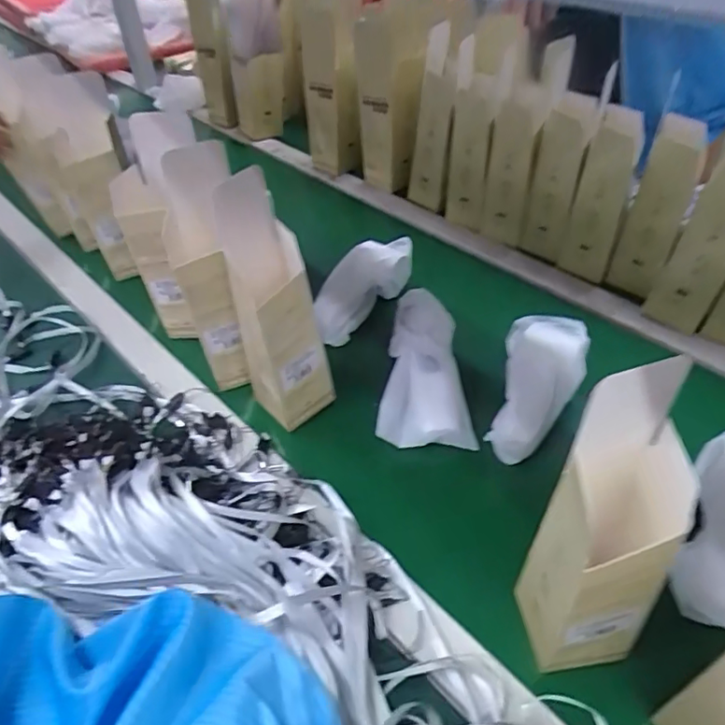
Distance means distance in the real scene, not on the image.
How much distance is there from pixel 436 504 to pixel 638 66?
74.5cm

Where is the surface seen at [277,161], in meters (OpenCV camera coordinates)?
(-0.166, -0.392, 1.086)

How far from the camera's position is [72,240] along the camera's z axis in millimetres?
850

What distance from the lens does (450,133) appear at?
0.812 meters

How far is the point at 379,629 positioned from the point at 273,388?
228 millimetres

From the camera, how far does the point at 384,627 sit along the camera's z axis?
415 millimetres

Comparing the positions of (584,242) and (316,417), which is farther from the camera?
(584,242)

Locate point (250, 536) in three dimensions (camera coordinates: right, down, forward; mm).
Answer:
(-86, 134, 428)

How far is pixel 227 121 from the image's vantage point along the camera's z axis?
4.348 ft

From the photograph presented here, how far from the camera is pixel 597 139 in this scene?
0.654 metres

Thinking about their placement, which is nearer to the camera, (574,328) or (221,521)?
(221,521)

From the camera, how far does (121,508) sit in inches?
16.49

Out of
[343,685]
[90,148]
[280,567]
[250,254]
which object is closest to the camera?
[343,685]

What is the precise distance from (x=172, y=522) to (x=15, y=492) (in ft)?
0.508

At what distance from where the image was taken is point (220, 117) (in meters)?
1.349

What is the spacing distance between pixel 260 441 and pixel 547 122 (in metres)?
0.528

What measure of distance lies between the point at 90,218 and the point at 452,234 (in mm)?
504

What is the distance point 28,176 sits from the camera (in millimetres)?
788

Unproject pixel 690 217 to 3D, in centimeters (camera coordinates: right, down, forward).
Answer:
(36.9, -16.3, 62.7)

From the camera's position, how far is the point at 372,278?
672mm

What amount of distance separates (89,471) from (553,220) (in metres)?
0.609

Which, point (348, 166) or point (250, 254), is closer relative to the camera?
point (250, 254)

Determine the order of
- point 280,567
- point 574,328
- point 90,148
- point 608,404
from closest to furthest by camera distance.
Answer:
point 608,404, point 280,567, point 574,328, point 90,148
